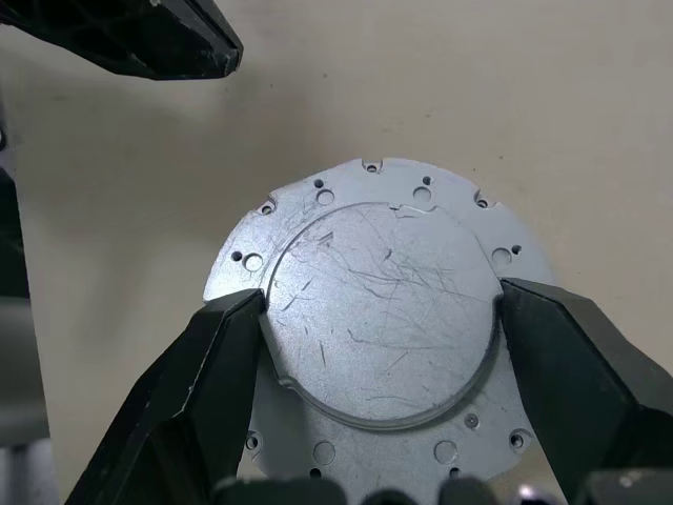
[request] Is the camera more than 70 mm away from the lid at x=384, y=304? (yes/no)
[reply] Yes
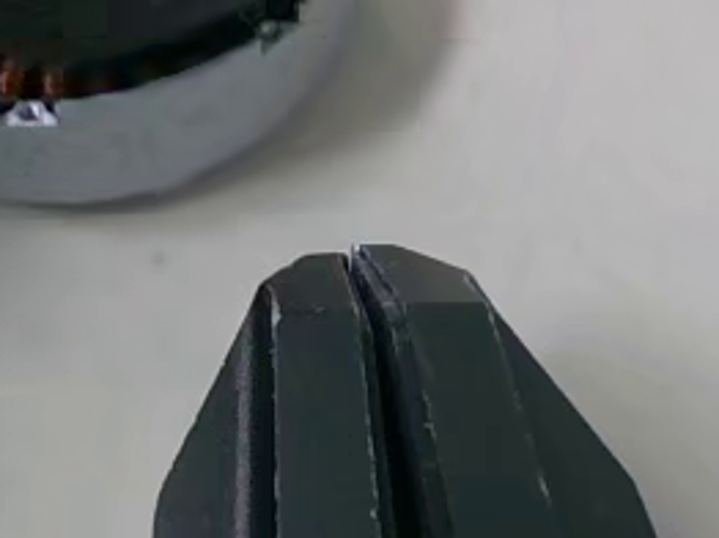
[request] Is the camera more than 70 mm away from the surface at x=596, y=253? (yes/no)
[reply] Yes
